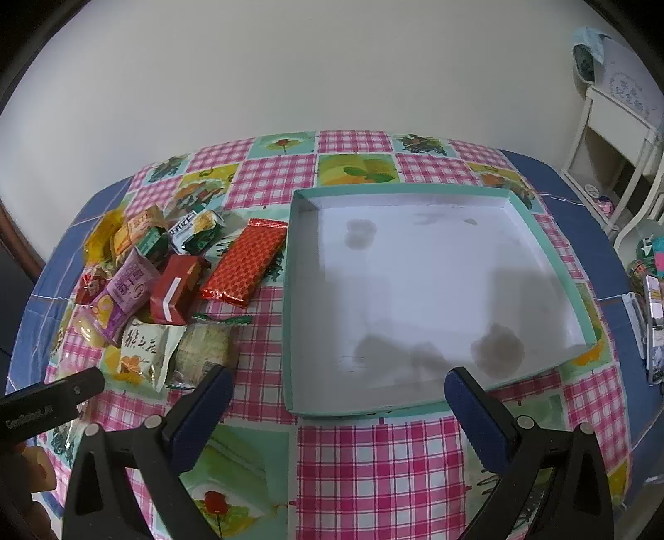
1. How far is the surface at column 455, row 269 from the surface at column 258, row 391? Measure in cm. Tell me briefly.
Roughly 21.2 centimeters in a straight line.
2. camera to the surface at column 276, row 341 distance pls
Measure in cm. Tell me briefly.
About 20.7 centimeters.
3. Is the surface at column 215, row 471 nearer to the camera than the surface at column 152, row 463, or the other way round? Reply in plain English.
The surface at column 152, row 463, by the look of it.
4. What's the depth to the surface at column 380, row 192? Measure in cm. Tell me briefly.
27.7 centimeters or so.
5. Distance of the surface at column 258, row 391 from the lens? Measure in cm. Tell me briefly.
18.3 centimeters, roughly.
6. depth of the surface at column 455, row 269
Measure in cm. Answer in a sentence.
I'd estimate 23.5 centimeters.
